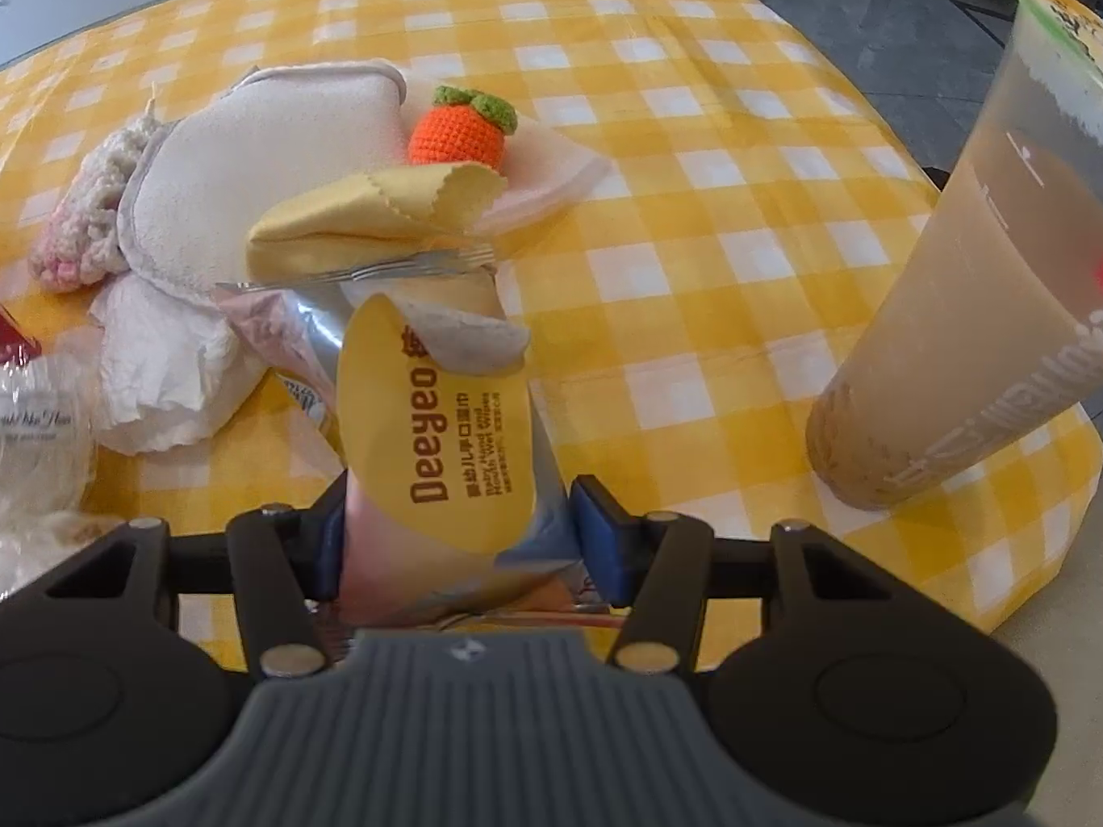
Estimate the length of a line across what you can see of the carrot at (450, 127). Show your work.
Actual size ≈ 3.8 cm
Endpoints: (419, 123), (507, 136)
Apparent size = √((507 - 419)² + (136 - 123)²) = 89 px
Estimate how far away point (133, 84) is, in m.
0.339
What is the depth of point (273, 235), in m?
0.130
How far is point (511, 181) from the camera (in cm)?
26.0
